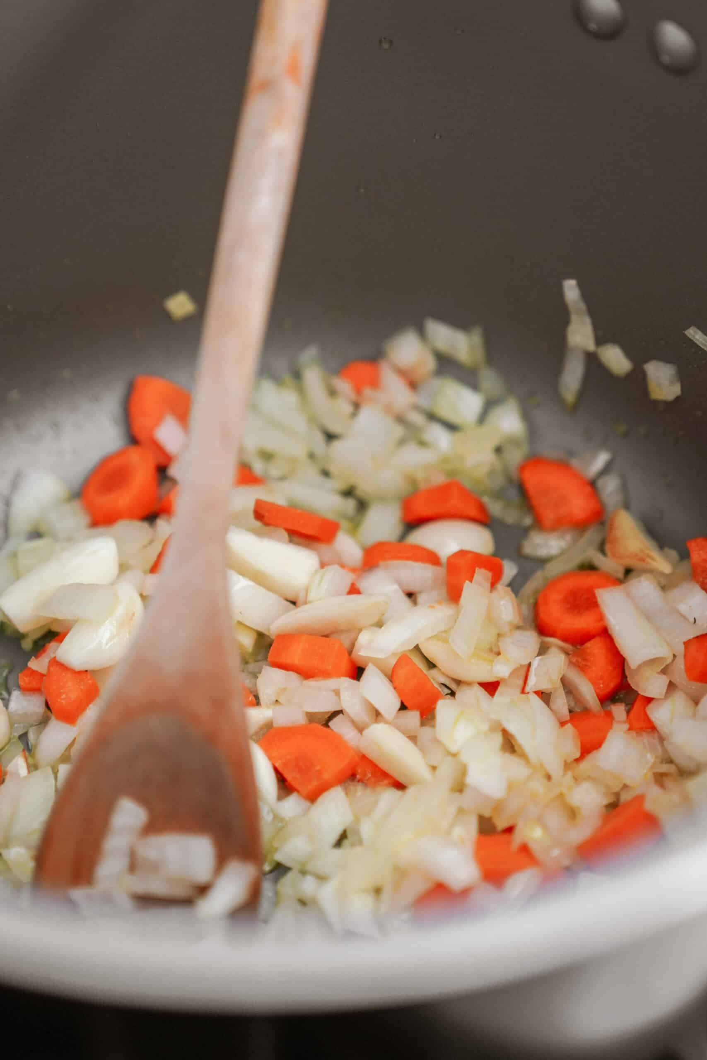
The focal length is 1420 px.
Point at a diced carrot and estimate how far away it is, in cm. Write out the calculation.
Position in the image: (310, 757)
Edge pixels: (260, 740), (352, 772)
Span in pixels = sqrt((352 - 260)^2 + (772 - 740)^2) = 97 px
Physical span ≈ 2.5 cm
Distance = focal length * physical span / span in pixels = 1420 * 2.5 / 97 = 36.6 cm
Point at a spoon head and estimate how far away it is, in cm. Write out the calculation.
Position in the image: (156, 786)
Edge pixels: (48, 822), (249, 769)
Span in pixels = sqrt((249 - 48)^2 + (822 - 769)^2) = 208 px
Physical span ≈ 4.8 cm
Distance = focal length * physical span / span in pixels = 1420 * 4.8 / 208 = 32.8 cm
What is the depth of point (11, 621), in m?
0.406
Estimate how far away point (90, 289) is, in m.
0.438
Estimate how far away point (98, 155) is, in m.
0.414
